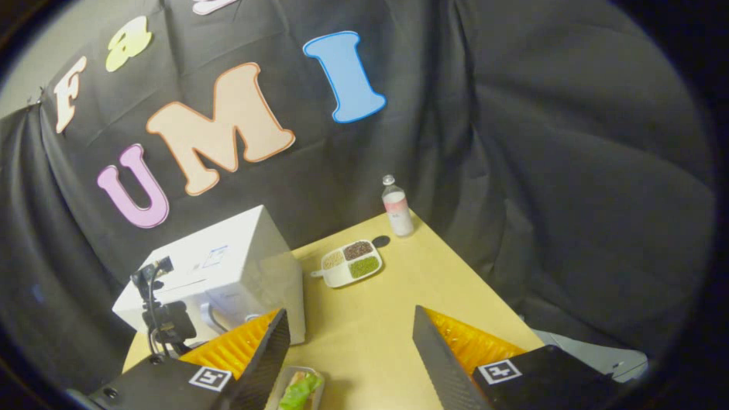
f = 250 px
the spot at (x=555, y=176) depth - 577 millimetres
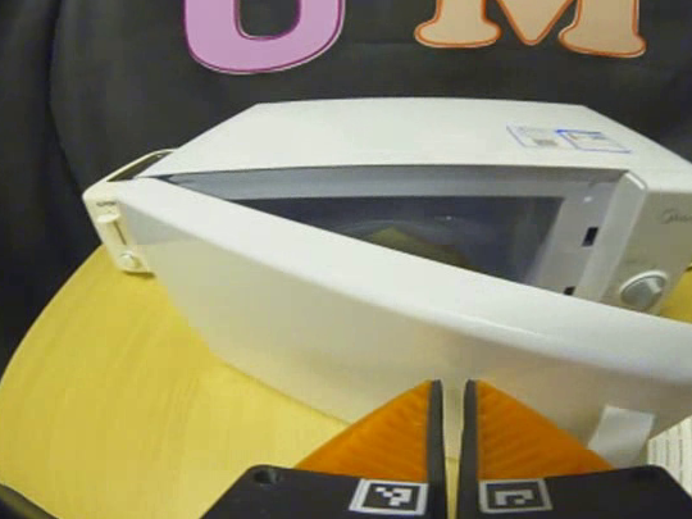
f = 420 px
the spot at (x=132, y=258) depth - 506 millimetres
